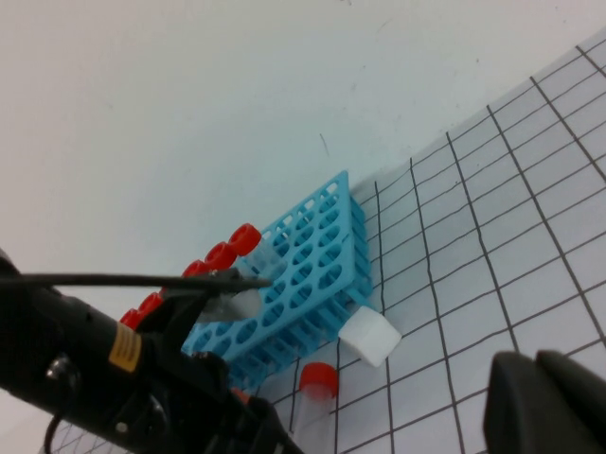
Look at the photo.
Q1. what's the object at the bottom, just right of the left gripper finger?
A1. A clear tube with a red cap

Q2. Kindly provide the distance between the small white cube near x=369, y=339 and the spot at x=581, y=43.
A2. 33.4 cm

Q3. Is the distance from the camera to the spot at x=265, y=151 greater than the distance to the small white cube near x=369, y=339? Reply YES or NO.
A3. YES

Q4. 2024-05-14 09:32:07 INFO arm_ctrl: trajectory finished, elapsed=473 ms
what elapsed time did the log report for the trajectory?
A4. 473 ms

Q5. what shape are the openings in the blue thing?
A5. Round

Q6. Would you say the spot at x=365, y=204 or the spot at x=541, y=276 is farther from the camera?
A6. The spot at x=365, y=204

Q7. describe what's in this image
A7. A black gripper reaches toward a blue rack and red-capped tubes on a white surface with a black grid, with a plain pale wall behind.

